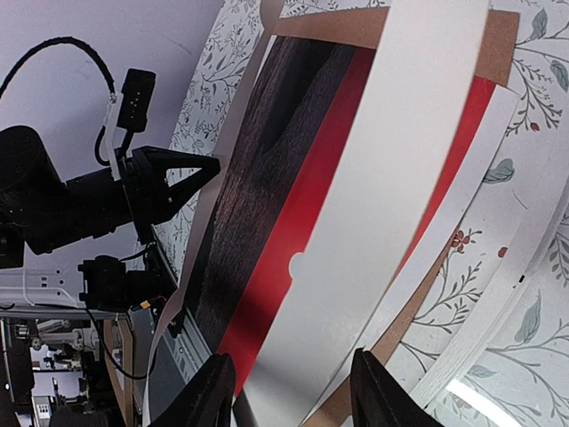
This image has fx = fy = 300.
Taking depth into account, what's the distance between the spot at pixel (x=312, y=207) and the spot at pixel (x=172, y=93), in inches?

18.1

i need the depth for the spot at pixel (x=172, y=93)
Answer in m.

0.559

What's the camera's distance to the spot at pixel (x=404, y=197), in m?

0.074

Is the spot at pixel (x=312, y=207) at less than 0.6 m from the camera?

Yes

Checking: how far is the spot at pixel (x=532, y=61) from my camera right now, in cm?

13.0

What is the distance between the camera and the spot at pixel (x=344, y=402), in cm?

21.1

